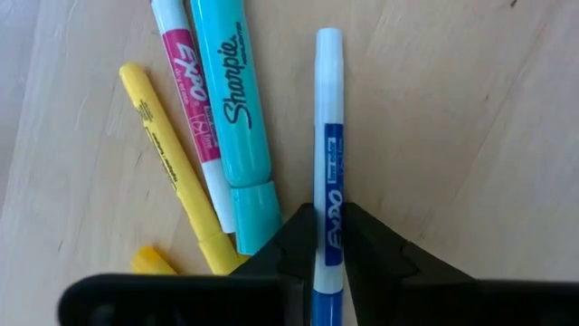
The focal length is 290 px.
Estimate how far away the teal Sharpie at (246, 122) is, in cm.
9.5
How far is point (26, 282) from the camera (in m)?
0.153
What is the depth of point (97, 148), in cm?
12.8
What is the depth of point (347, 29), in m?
0.098
